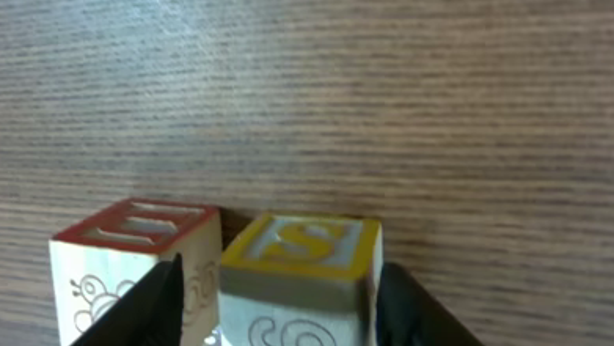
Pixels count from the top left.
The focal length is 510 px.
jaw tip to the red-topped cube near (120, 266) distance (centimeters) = 3.6
